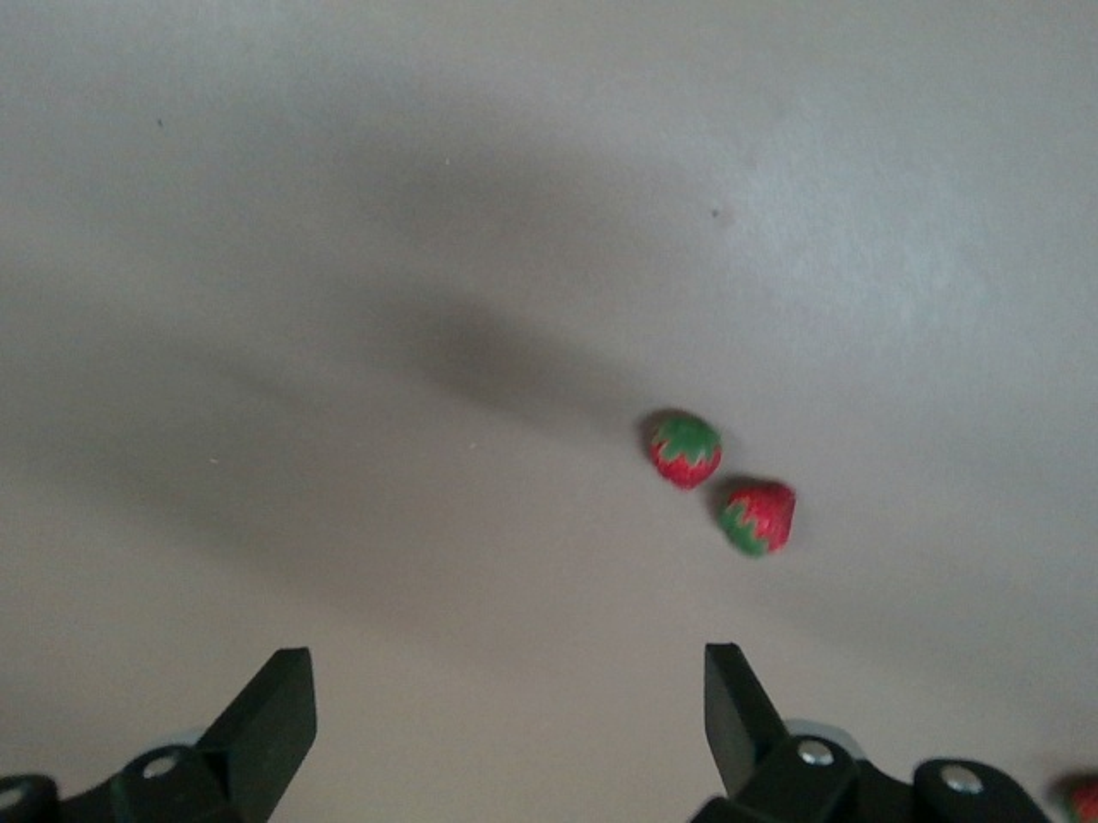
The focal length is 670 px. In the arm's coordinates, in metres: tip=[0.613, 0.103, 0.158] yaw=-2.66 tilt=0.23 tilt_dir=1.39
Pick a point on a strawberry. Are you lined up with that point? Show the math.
Strawberry: pixel (683, 446)
Where the gripper would land: (576, 440)
Offset right in the image ≈ 0.049 m
Offset up in the image ≈ 0.006 m
Image right, in the arm's axes = (cos(yaw), sin(yaw)) = (cos(-2.66), sin(-2.66)) = (-0.886, -0.463)
Image up, in the arm's axes = (-sin(yaw), cos(yaw)) = (0.463, -0.886)
Move = offset right × image right + offset up × image up = 0.049 × (-0.886, -0.463) + 0.006 × (0.463, -0.886) = (-0.041, -0.028) m
New position = tip + move = (0.613, 0.103) + (-0.041, -0.028) = (0.572, 0.075) m
Length of the move = √((-0.041)² + (-0.028)²) = 0.050 m
Lined up (within 0.02 m)? 0.050 ≥ 0.02, so no
